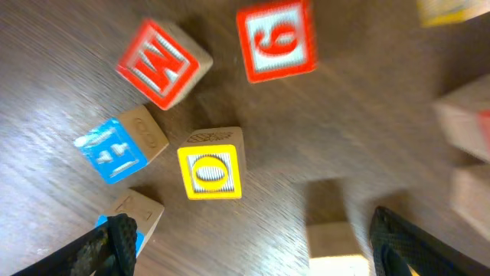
The span of the cube near 123,144 from edge to edge is 29 millimeters.
The distance separating the blue block near 108,146 and the cube near 123,144 is roughly 9 millimeters.
The cube near 123,144 appears at a camera distance of 128 millimeters.
